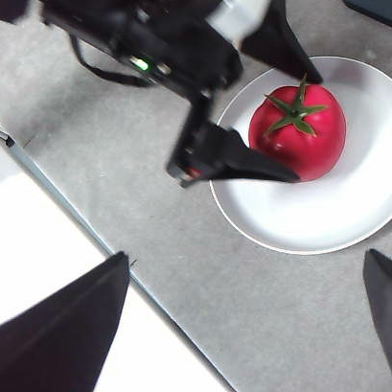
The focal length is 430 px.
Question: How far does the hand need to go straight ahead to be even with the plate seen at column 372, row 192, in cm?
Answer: Approx. 21.4 cm.

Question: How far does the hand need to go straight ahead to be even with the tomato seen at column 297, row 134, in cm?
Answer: Approx. 20.5 cm.

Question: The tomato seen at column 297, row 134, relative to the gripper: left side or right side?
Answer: The answer is right.

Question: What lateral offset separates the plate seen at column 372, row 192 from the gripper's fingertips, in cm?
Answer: Looks like 10.2 cm to the right.

